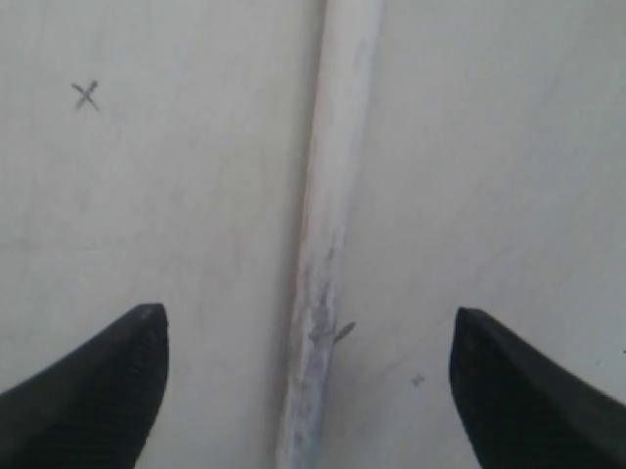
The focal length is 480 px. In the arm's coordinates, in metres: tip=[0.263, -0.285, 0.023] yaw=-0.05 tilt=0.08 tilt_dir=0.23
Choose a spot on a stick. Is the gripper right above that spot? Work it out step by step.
Stick: pixel (350, 24)
Spot straight below the gripper: (310, 295)
Error right in the picture: about 0.011 m
Error up in the picture: about 0.074 m
Picture right, in the arm's axes = (cos(yaw), sin(yaw)) = (cos(-0.05), sin(-0.05)) = (0.999, -0.050)
Picture up, in the arm's axes = (-sin(yaw), cos(yaw)) = (0.050, 0.999)
Move = error right * picture right + error up * picture up = 0.011 * (0.999, -0.050) + 0.074 * (0.050, 0.999) = (0.015, 0.073) m
Target = tip + move = (0.263, -0.285) + (0.015, 0.073) = (0.278, -0.212) m
Distance to move = sqrt(0.015^2 + 0.073^2) = 0.075 m
Lined up (within 0.02 m)? 0.075 >= 0.02, so no
